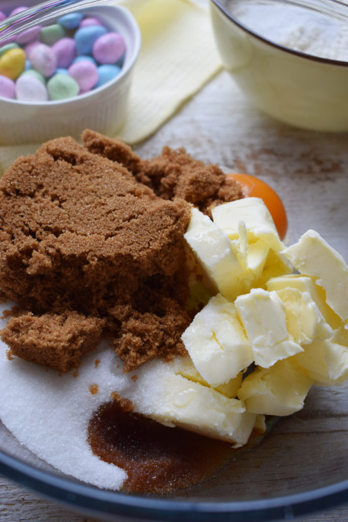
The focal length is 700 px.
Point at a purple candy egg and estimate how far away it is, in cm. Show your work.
Location: (43, 60)
Opposite edges: (36, 45), (50, 75)
Apparent span = √((50 − 36)² + (75 − 45)²) = 33 px
Real span ≈ 1.6 cm
Distance = focal length × real span ÷ apparent span = 700 × 1.6 ÷ 33 = 33.9 cm
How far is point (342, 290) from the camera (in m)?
0.265
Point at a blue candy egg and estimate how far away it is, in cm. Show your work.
Location: (87, 38)
Opposite edges: (77, 49), (102, 25)
Apparent span = √((102 − 77)² + (49 − 25)²) = 35 px
Real span ≈ 1.7 cm
Distance = focal length × real span ÷ apparent span = 700 × 1.7 ÷ 35 = 34.0 cm
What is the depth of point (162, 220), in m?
0.276
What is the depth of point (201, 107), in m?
0.375
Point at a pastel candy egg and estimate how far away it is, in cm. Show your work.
Location: (109, 48)
Opposite edges: (95, 59), (123, 37)
Apparent span = √((123 − 95)² + (59 − 37)²) = 36 px
Real span ≈ 1.7 cm
Distance = focal length × real span ÷ apparent span = 700 × 1.7 ÷ 36 = 33.1 cm
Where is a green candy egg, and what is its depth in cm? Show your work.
Location: (62, 87)
Opposite edges: (47, 87), (79, 87)
Apparent span = 79 − 47 = 32 px
Real span ≈ 1.5 cm
Distance = focal length × real span ÷ apparent span = 700 × 1.5 ÷ 32 = 32.8 cm
